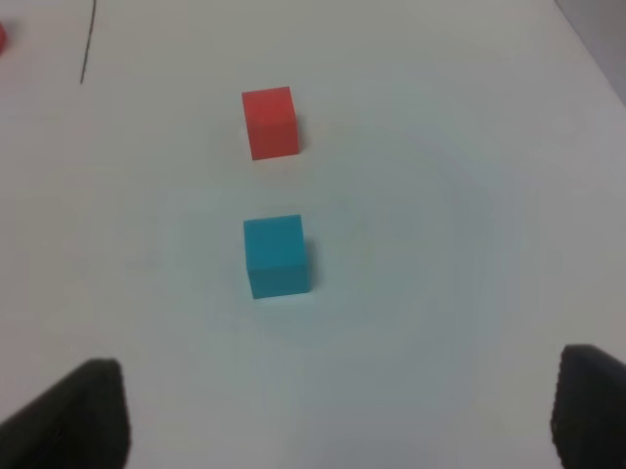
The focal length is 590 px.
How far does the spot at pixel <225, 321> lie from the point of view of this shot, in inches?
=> Close to 16.5 inches.
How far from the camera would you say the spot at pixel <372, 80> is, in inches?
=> Approximately 23.0 inches.
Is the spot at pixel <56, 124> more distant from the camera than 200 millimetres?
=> Yes.
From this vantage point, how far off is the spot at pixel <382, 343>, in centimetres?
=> Estimated at 40.8 centimetres.
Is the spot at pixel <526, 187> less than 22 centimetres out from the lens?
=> No.
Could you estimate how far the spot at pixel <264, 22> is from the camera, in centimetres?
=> Close to 64.7 centimetres.
